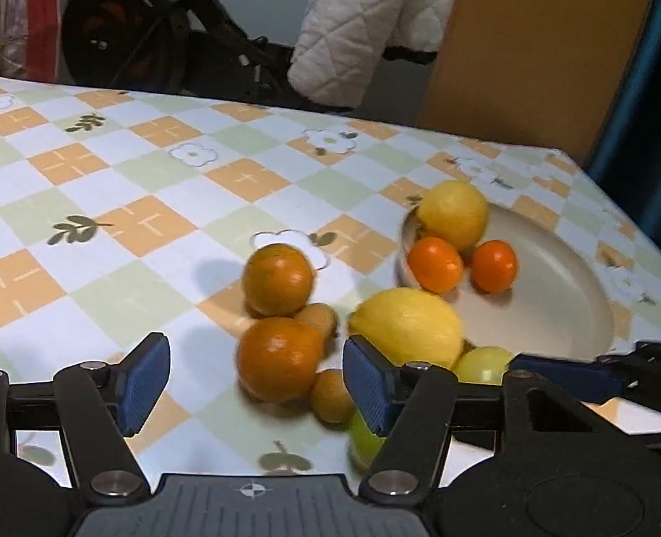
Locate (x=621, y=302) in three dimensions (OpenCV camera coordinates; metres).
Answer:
(0.289, 0.038, 0.401)

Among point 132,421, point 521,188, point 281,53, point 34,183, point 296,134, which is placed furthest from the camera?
point 281,53

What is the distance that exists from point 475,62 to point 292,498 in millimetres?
755

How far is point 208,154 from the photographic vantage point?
409 millimetres

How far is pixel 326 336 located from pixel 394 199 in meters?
0.206

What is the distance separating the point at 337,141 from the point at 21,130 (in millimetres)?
326

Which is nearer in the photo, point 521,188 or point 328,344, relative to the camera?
point 328,344

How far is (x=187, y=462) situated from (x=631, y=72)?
0.793 m

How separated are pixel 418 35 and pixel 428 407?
0.894m

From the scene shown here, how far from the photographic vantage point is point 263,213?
1.189 feet

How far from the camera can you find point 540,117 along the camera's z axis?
2.296 ft

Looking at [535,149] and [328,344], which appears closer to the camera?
[328,344]

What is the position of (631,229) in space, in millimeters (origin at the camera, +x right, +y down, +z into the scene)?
(406, -42, 538)

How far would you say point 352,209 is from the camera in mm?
399

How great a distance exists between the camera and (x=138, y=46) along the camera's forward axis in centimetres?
109.4

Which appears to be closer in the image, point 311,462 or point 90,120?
point 311,462

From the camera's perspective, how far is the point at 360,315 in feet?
0.845

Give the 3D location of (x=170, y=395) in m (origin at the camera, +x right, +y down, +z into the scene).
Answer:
(-0.080, 0.066, 0.226)

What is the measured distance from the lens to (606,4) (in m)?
0.555

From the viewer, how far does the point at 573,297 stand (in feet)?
1.207

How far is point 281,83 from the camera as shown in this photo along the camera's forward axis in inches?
40.43

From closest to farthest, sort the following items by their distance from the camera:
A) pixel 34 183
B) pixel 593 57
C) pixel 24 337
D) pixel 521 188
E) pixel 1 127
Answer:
1. pixel 24 337
2. pixel 34 183
3. pixel 1 127
4. pixel 521 188
5. pixel 593 57

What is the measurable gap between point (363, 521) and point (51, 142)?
42.4 centimetres
